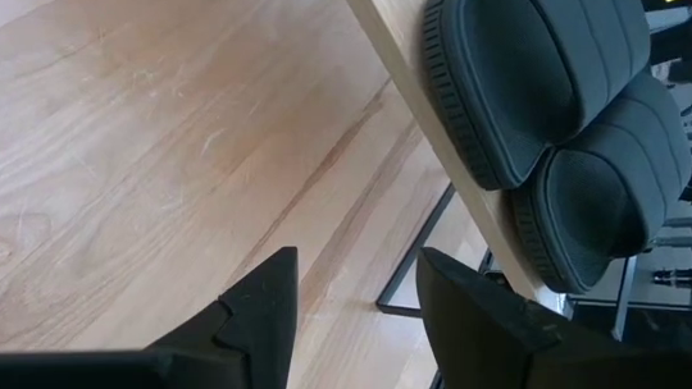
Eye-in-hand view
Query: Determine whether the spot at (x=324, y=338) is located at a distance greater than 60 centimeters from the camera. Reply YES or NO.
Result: NO
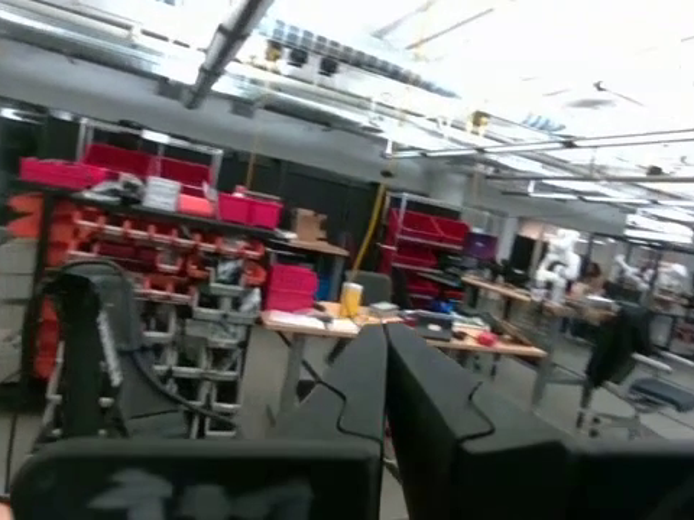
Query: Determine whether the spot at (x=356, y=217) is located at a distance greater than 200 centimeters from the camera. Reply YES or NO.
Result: YES
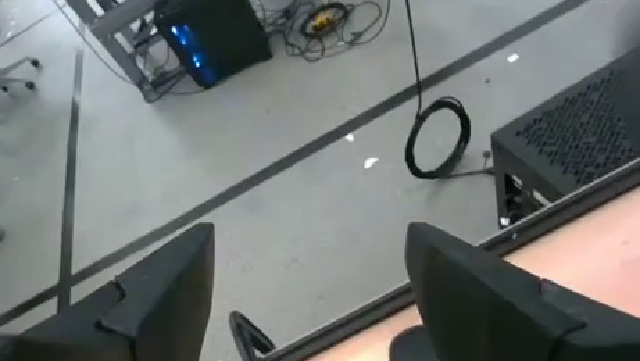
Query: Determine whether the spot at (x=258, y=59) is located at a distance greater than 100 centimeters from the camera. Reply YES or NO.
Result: YES
